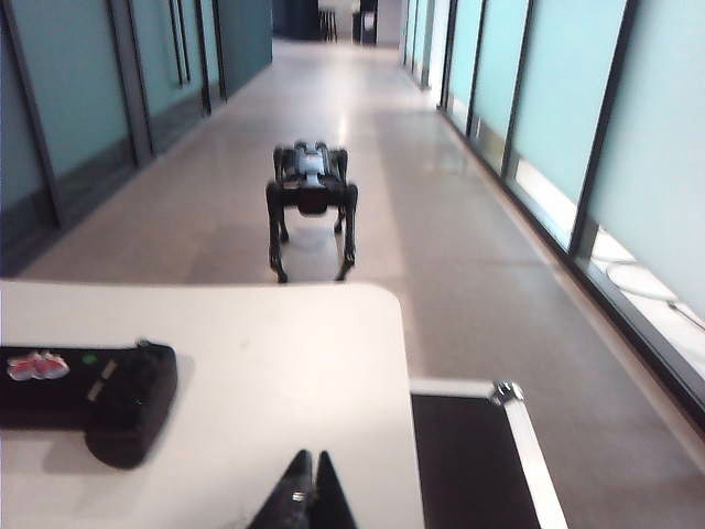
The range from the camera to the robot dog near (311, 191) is 169 centimetres.
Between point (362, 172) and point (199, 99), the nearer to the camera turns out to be point (362, 172).
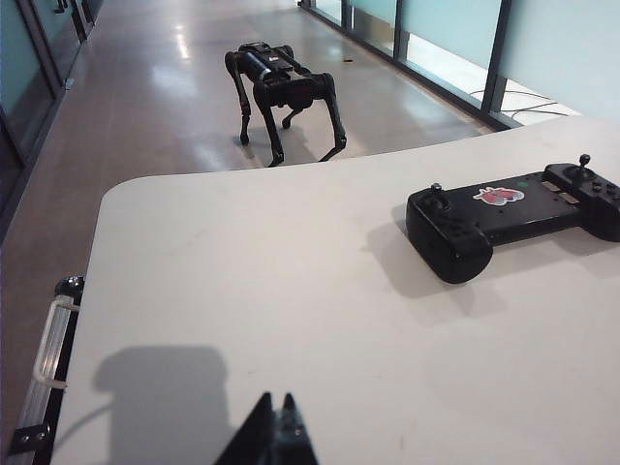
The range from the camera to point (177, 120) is 250 centimetres.
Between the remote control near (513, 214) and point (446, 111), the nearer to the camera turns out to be the remote control near (513, 214).
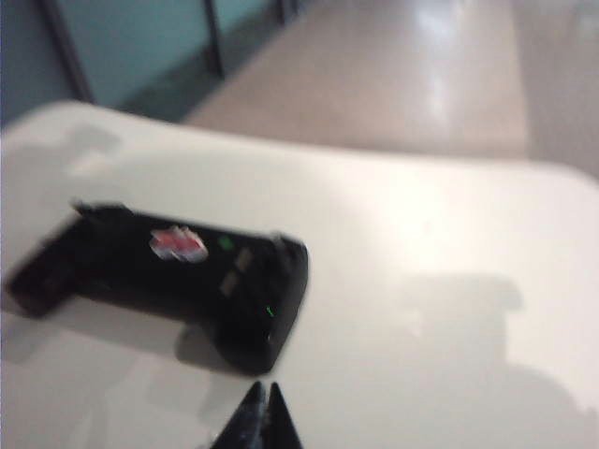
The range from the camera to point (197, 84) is 216 centimetres.
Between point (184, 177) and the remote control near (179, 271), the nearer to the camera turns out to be the remote control near (179, 271).
